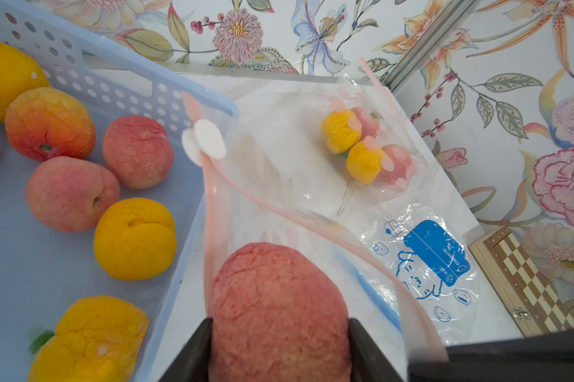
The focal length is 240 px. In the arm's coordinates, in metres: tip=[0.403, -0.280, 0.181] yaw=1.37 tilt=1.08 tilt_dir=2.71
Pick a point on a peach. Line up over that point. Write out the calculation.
Peach: at (275, 278)
Going straight down, the gripper lands at: (280, 333)
Offset right in the picture ~ -0.012 m
Offset up in the picture ~ 0.013 m
Picture right, in the arm's axes = (cos(yaw), sin(yaw)) = (cos(1.37), sin(1.37)) = (0.199, 0.980)
Picture up, in the arm's axes = (-sin(yaw), cos(yaw)) = (-0.980, 0.199)
Move = offset right * picture right + offset up * picture up = -0.012 * (0.199, 0.980) + 0.013 * (-0.980, 0.199) = (-0.015, -0.009) m
New position = tip + move = (0.403, -0.280) + (-0.015, -0.009) = (0.388, -0.289) m
Length of the move = sqrt((-0.015)**2 + (-0.009)**2) = 0.017 m
Lined up already (within 0.02 m)? 0.017 < 0.02, so yes
